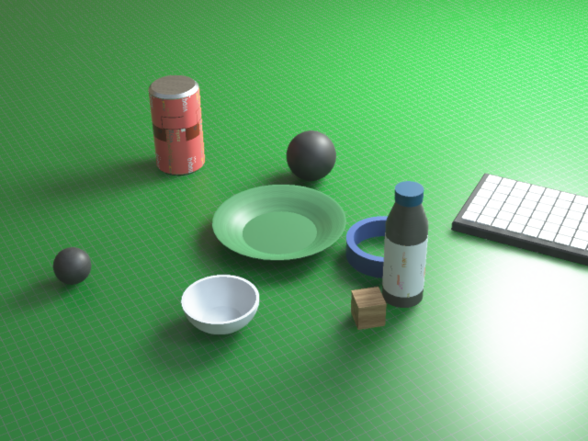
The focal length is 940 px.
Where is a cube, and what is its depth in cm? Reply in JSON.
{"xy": [367, 308], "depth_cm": 99.4}
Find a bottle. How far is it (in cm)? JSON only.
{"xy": [405, 247], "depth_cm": 99.1}
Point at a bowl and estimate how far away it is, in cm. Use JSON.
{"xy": [220, 303], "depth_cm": 103.9}
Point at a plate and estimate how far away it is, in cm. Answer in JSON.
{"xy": [278, 221], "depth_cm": 117.3}
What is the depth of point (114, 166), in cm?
129.7
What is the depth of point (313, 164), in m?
1.218
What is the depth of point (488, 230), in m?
1.134
